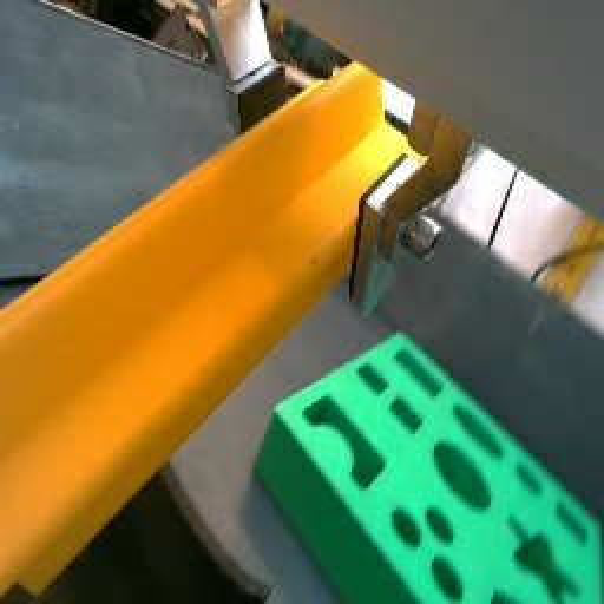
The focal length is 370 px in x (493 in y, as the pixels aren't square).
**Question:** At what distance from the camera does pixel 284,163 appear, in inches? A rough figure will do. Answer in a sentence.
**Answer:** From where the picture was taken, pixel 284,163 is about 5 in away.

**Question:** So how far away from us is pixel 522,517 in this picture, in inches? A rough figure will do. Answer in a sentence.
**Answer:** The distance between the lens and pixel 522,517 is 12 in.

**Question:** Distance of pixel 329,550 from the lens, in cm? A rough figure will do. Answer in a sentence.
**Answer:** The camera is separated from pixel 329,550 by 25 cm.

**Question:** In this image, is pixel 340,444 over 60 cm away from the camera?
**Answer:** No

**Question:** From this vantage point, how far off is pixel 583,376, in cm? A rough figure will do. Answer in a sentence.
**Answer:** Looking through the camera, pixel 583,376 is about 43 cm away.

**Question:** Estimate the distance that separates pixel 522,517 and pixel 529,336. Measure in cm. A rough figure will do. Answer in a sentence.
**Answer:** The distance from pixel 522,517 to pixel 529,336 is 22 cm.

